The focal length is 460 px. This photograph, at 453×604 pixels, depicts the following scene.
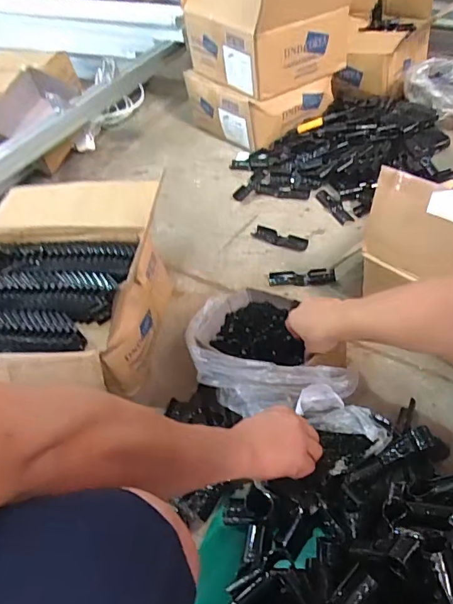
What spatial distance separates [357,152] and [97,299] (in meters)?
0.67

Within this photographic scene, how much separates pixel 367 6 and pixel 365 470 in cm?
147.1

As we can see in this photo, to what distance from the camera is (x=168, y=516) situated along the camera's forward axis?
303 mm

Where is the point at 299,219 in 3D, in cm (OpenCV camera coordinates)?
(17.3, -17.3, 105.0)

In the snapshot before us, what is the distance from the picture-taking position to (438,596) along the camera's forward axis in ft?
1.19

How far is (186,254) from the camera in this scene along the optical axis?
102.9 cm

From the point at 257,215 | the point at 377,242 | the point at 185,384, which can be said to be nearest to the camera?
the point at 377,242

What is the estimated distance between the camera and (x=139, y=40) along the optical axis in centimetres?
151.7

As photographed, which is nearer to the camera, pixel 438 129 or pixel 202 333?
pixel 202 333

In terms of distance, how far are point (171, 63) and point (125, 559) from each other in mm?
1528

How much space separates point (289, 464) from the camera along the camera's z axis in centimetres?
53.8

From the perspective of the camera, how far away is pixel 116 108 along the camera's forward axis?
59.53 inches

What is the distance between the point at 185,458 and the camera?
417 mm

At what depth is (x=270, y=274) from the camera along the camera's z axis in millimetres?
915

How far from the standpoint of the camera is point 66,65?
1535 mm

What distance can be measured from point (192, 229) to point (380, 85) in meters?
0.75

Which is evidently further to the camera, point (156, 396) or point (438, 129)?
point (438, 129)

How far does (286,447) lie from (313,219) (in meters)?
0.62

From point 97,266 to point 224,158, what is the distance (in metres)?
0.54

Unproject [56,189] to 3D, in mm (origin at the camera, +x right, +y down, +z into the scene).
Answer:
(-295, -191, 964)

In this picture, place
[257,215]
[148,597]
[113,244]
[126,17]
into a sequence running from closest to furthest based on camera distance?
[148,597] < [113,244] < [257,215] < [126,17]

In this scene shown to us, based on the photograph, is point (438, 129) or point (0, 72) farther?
point (0, 72)

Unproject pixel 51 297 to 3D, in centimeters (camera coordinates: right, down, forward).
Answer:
(-27.3, 0.4, 82.9)
